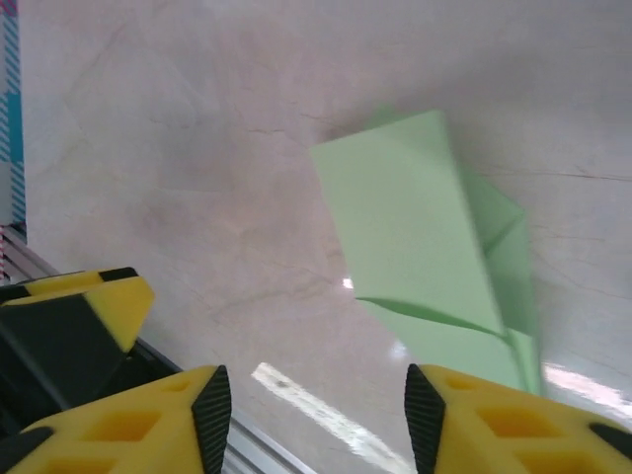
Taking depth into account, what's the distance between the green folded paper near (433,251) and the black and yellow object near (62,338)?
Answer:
They're about 18.6cm apart.
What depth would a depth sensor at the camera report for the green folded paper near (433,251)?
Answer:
Its depth is about 21.3cm.
